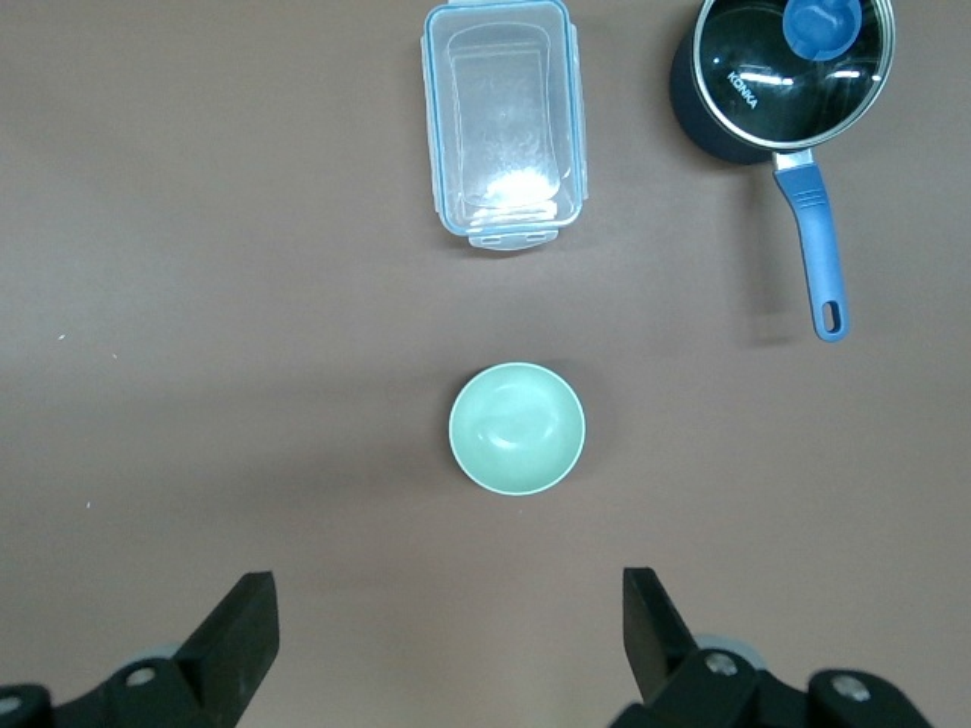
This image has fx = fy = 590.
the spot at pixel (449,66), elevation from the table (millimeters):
36
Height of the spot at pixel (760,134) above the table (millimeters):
70
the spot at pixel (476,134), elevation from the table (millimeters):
36
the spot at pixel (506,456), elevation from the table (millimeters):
15
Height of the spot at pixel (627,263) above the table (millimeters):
0
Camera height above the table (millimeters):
619
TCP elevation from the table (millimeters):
465
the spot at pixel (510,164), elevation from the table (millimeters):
40
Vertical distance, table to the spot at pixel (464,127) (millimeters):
35
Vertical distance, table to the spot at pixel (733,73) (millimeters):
60
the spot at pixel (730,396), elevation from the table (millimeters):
0
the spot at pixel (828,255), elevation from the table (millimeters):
88
